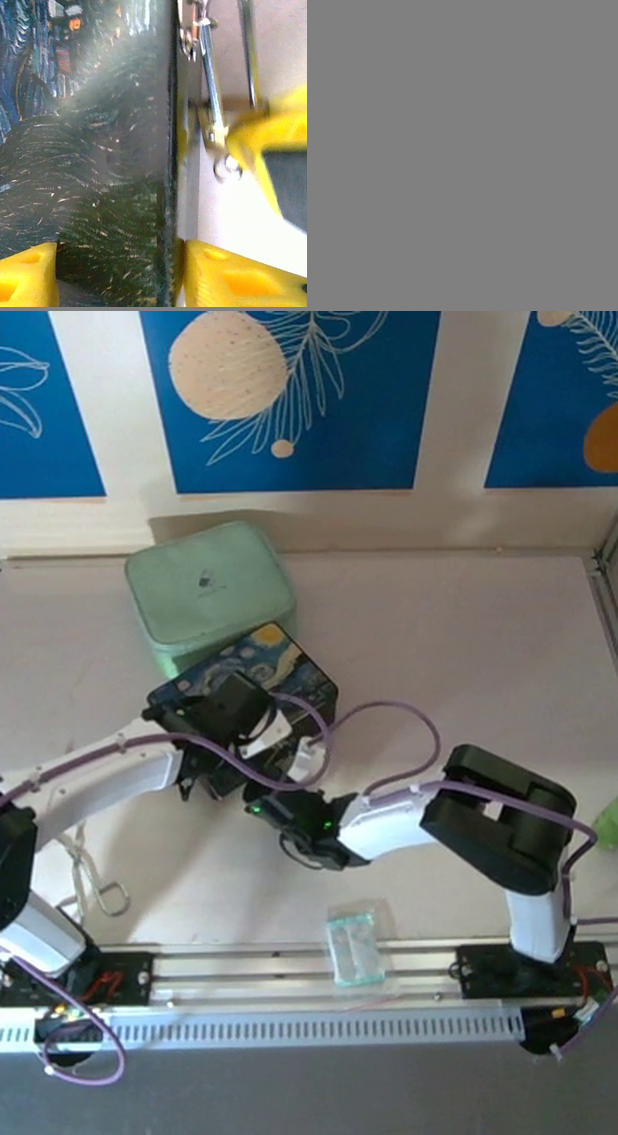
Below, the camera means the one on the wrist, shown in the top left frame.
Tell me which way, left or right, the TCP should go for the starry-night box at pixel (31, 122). Left.
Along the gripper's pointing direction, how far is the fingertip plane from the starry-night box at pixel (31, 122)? 2.3 centimeters.
